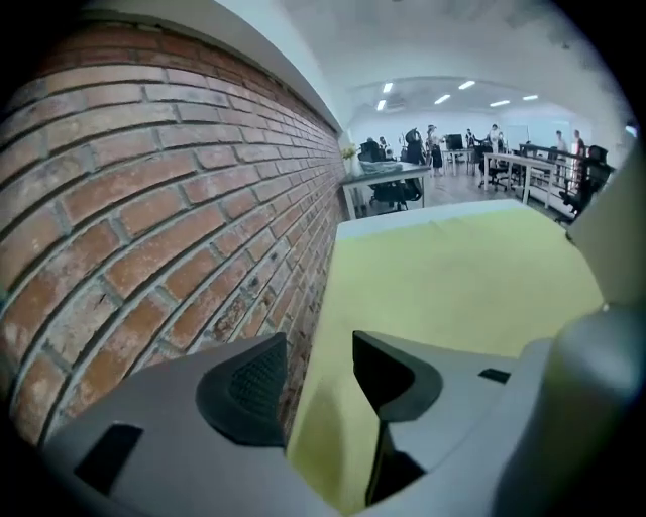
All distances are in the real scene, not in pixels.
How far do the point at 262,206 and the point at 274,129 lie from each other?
1.212 ft

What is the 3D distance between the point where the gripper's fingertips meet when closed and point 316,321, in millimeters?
584

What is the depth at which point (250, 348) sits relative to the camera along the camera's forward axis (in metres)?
0.069

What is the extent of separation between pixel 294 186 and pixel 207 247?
467mm

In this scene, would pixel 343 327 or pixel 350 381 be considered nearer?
pixel 350 381

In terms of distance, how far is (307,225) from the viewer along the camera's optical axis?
26.51 inches

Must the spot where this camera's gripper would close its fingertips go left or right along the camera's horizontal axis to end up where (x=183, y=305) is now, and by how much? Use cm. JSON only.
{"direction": "left", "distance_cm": 22.8}

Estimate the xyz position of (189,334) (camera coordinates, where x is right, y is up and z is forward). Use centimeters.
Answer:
(-21.4, -12.4, 18.7)

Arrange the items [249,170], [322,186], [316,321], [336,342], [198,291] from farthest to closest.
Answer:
[322,186]
[316,321]
[249,170]
[198,291]
[336,342]

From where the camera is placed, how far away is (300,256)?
1.901 ft

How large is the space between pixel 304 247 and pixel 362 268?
16.97 inches

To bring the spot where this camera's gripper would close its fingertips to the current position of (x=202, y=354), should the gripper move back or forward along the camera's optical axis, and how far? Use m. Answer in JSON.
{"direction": "back", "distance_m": 0.056}

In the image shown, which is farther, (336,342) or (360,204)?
(360,204)

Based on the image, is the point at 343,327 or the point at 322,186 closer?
the point at 343,327

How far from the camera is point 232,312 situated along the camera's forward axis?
278 millimetres

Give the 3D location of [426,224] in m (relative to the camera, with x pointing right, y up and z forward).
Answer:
(0.247, 0.080, 0.306)

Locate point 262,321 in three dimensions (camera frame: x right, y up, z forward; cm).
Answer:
(-14.5, -15.9, 35.6)

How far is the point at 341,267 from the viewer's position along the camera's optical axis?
247 mm

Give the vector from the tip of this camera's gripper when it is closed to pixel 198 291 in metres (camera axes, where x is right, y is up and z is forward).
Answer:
(-0.219, -0.003, 0.108)

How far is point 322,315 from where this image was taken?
0.195 meters

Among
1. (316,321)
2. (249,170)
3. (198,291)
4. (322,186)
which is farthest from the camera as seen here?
(322,186)

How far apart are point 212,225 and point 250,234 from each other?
0.106 m

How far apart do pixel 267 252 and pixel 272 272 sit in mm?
55

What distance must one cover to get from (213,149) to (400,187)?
1991mm

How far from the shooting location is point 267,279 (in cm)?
39.7

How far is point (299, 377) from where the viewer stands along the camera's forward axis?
0.461m

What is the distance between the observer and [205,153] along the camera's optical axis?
23.4 cm
